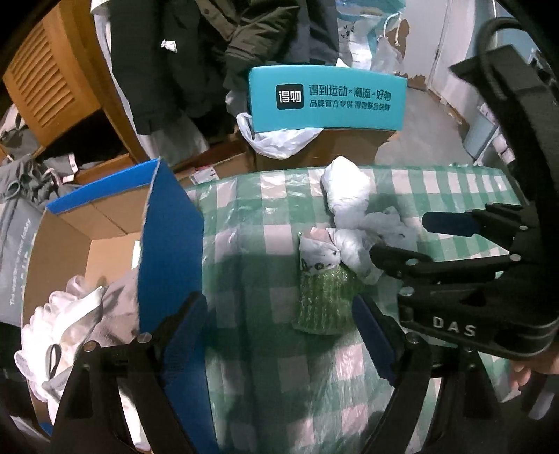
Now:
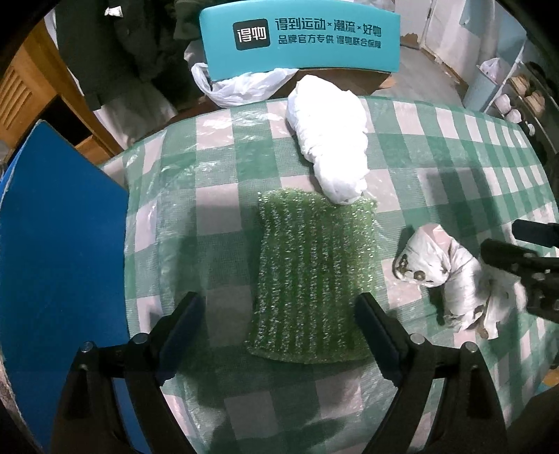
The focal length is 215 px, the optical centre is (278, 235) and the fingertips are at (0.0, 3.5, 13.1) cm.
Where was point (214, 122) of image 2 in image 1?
[272, 179]
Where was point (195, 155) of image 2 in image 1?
[261, 202]
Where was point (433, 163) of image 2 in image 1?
[416, 213]
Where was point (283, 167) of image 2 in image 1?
[317, 216]
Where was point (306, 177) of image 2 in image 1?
[329, 223]
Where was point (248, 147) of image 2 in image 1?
[296, 201]
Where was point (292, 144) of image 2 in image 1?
[324, 201]
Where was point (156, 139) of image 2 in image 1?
[226, 183]
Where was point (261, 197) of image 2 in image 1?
[305, 234]
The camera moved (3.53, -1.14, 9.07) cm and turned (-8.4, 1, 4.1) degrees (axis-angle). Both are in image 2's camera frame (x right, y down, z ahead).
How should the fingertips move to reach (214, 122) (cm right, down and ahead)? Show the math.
In image 1: (272, 179)
Lens distortion: too large to triangulate
Depth ≈ 15.2 cm
Right of the camera ≈ -5.2 cm
Down from the camera ≈ -9.2 cm
Offset = (right, down, depth) - fingertips = (-5.2, -9.2, 15.2) - (0.0, 3.5, 13.1) = (-5.2, -12.7, 2.1) cm
Would closing now pinch that exact spot? no
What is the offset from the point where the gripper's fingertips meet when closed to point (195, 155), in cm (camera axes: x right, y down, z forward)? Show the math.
In image 1: (261, 202)
Lens distortion: too large to triangulate
Depth ≈ 14.6 cm
Right of the camera ≈ -6.3 cm
Down from the camera ≈ -6.1 cm
Offset = (right, down, depth) - fingertips = (-6.3, -6.1, 14.6) - (0.0, 3.5, 13.1) = (-6.3, -9.6, 1.5) cm
Would closing now pinch that exact spot? no
